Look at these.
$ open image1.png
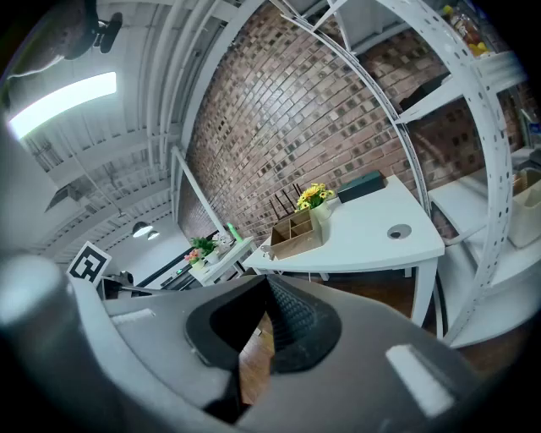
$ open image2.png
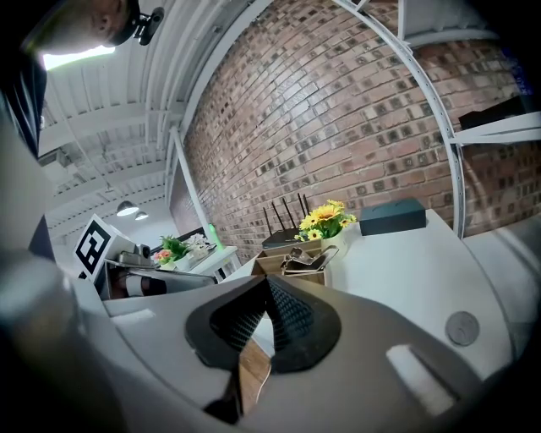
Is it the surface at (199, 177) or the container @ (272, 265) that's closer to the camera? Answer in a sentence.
Between the surface at (199, 177) and the container @ (272, 265), the one more in the foreground is the container @ (272, 265).
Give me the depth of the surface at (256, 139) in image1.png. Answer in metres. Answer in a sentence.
In camera coordinates, the surface at (256, 139) in image1.png has a depth of 0.942 metres.
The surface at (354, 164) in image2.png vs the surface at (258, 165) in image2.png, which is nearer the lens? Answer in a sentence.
Measured from the camera, the closer of the surface at (354, 164) in image2.png and the surface at (258, 165) in image2.png is the surface at (354, 164) in image2.png.
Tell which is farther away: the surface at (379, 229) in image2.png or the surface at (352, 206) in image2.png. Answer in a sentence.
In terms of distance to the camera, between the surface at (379, 229) in image2.png and the surface at (352, 206) in image2.png the larger belongs to the surface at (352, 206) in image2.png.
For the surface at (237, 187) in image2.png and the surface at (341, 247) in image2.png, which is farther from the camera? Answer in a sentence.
Of the surface at (237, 187) in image2.png and the surface at (341, 247) in image2.png, the one with the larger depth is the surface at (237, 187) in image2.png.
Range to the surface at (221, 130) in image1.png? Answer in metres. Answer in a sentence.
The camera's distance to the surface at (221, 130) in image1.png comes out to 1.106 metres.
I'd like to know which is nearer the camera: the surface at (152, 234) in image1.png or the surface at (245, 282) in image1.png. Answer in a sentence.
Between the surface at (152, 234) in image1.png and the surface at (245, 282) in image1.png, the one that comes first in depth is the surface at (245, 282) in image1.png.
